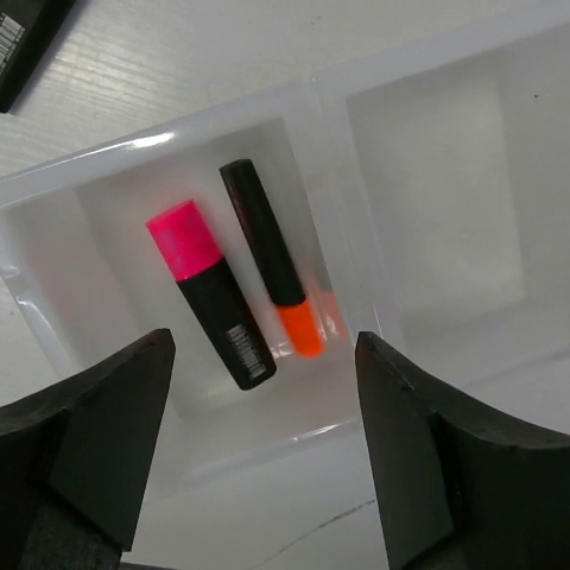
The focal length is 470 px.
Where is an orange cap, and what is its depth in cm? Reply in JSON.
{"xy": [297, 317], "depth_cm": 24.7}
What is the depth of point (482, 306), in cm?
27.9
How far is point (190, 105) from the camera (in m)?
0.224
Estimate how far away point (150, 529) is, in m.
0.302
